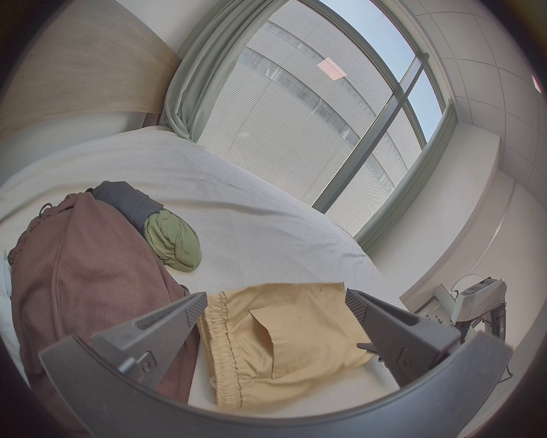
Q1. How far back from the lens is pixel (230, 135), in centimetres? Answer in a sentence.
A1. Pixel (230, 135) has a depth from the camera of 103.3 cm.

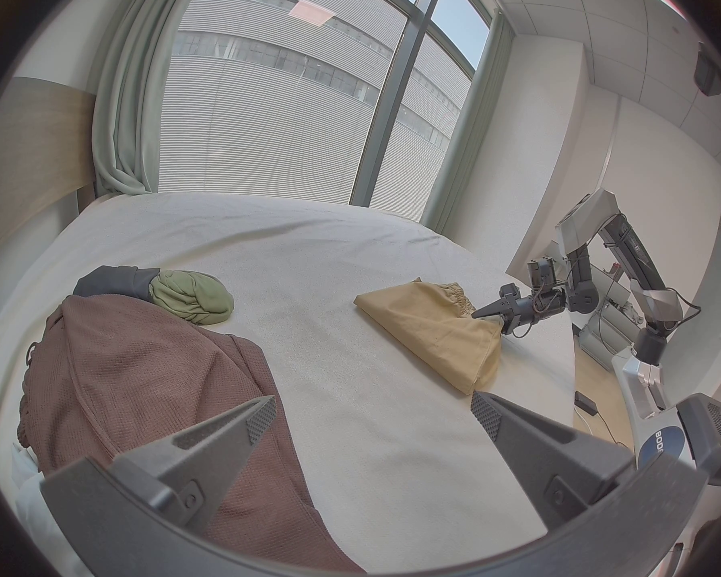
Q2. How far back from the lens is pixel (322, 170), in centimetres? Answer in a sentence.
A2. Pixel (322, 170) has a depth from the camera of 128.7 cm.

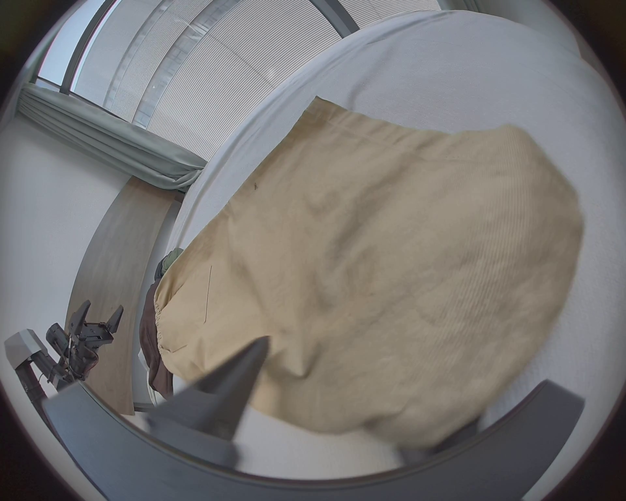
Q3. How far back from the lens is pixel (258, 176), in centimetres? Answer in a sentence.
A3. Pixel (258, 176) has a depth from the camera of 20.1 cm.

